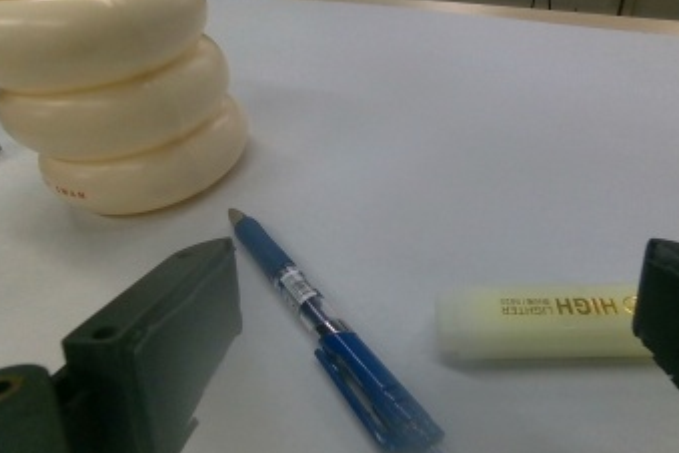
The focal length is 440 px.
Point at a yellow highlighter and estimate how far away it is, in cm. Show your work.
Location: (543, 321)
Edges: (542, 287), (543, 357)
Span in pixels = √((543 − 542)² + (357 − 287)²) = 70 px
True span ≈ 2.2 cm
Distance = focal length × true span ÷ span in pixels = 440 × 2.2 ÷ 70 = 13.8 cm
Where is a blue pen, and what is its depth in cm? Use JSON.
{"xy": [323, 337], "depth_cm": 14.4}
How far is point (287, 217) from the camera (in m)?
0.20
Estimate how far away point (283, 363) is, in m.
0.15
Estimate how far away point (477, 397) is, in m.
0.13
